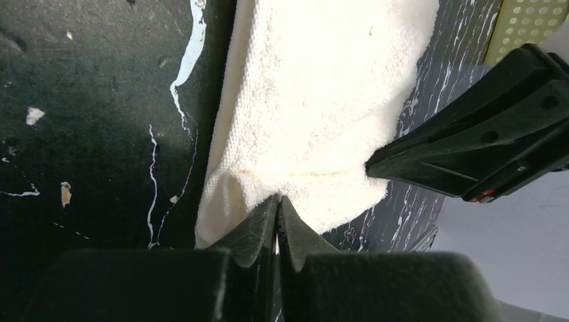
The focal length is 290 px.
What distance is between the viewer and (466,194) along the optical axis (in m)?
0.225

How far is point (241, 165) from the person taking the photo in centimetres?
12.1

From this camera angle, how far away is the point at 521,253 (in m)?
0.672

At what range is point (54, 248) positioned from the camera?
0.286 ft

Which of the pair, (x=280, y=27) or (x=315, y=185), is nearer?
(x=280, y=27)

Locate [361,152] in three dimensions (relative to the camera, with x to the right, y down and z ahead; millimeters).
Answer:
(56, -8, 199)

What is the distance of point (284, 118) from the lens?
0.128 m

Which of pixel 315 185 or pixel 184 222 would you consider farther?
pixel 315 185

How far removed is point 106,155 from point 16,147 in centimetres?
2.1

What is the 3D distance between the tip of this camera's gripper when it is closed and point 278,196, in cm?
1.0

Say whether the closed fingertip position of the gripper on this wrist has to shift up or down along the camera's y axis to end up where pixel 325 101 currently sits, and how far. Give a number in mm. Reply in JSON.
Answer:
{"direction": "up", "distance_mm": 50}

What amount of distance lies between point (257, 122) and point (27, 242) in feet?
0.271

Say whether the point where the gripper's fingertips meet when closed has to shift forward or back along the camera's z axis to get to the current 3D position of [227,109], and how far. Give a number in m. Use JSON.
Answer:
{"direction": "back", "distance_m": 0.038}

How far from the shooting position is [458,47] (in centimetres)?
35.0

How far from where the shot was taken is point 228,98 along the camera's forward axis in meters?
0.110

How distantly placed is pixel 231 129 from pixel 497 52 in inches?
21.96

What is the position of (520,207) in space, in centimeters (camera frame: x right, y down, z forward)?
(55.9, 10.2, 66.4)

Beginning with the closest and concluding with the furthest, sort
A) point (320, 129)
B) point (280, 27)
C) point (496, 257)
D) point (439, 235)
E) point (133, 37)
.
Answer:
1. point (133, 37)
2. point (280, 27)
3. point (320, 129)
4. point (496, 257)
5. point (439, 235)

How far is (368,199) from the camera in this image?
228 millimetres

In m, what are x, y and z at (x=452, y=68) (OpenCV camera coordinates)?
(0.218, -0.120, 0.362)

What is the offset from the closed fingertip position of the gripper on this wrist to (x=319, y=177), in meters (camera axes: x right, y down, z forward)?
(0.025, -0.011, 0.016)

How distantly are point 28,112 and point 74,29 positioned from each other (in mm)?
24

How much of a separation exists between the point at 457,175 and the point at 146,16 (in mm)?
232

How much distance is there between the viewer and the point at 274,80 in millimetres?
117

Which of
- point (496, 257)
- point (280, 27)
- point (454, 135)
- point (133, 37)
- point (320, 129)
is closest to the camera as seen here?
point (133, 37)

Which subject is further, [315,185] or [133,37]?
[315,185]
